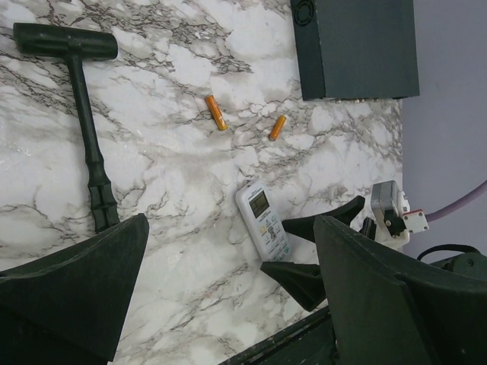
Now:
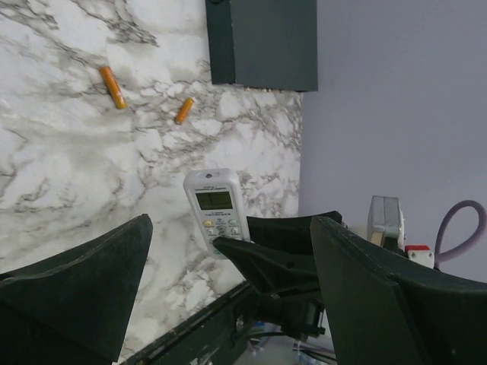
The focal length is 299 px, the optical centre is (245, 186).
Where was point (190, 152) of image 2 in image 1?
[284, 166]
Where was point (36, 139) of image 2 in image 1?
[159, 160]
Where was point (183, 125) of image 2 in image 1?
[276, 141]
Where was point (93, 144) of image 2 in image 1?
[200, 162]
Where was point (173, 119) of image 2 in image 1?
[268, 136]
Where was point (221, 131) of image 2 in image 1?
[314, 144]
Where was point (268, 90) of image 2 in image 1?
[361, 101]
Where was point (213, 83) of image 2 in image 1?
[304, 99]
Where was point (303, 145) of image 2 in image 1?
[404, 155]
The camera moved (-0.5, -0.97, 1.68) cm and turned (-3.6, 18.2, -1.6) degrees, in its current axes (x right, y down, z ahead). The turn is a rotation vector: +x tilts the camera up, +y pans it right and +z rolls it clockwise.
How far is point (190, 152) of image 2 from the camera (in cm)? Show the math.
Same point in image 1: (284, 166)
Lens distortion: small
With the camera's turn undone = (284, 166) rotated by (3.6, -18.2, 1.6) degrees = (189, 146)
Parallax in y = 146 - 152 = -6 px, too small to triangulate
Depth by eye ~ 42.8 cm
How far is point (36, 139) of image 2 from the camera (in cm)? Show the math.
Same point in image 1: (159, 160)
Lens distortion: small
With the camera's turn undone = (159, 160) rotated by (3.6, -18.2, 1.6) degrees = (41, 131)
Parallax in y = 131 - 139 = -8 px, too small to triangulate
Depth by eye ~ 24.9 cm
